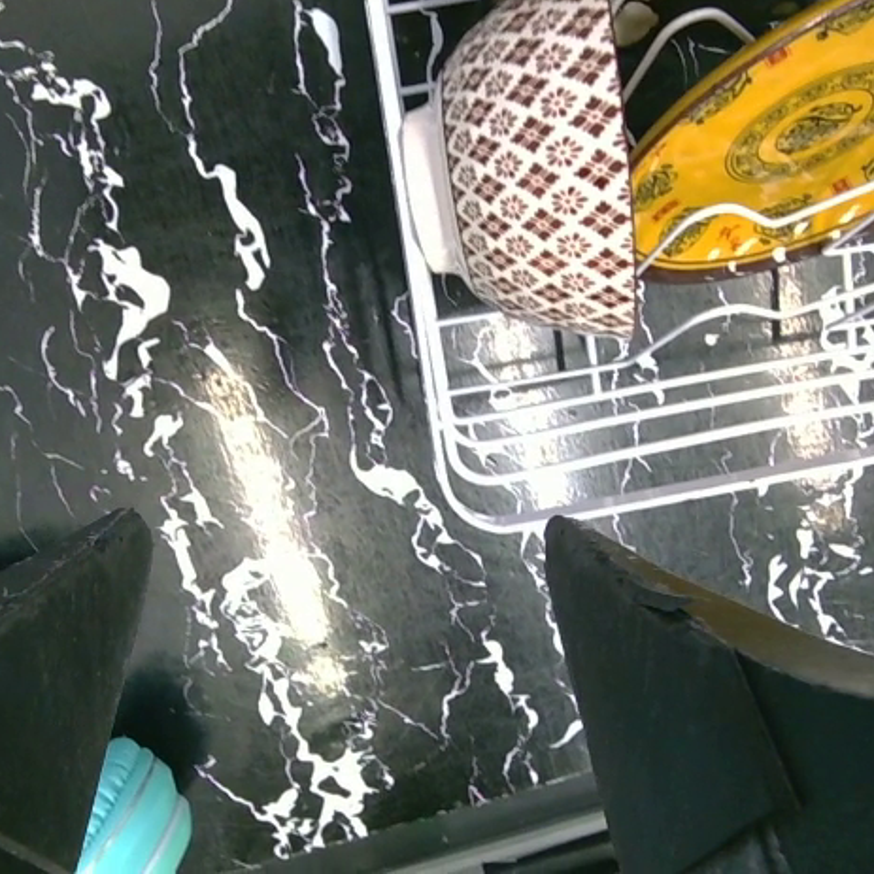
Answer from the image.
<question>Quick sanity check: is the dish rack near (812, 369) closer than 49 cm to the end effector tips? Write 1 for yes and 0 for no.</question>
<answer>1</answer>
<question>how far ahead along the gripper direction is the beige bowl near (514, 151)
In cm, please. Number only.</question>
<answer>9.9</answer>
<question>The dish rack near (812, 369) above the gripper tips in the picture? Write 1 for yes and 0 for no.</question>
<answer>1</answer>
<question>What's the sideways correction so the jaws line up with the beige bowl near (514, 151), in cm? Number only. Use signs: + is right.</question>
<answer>4.2</answer>
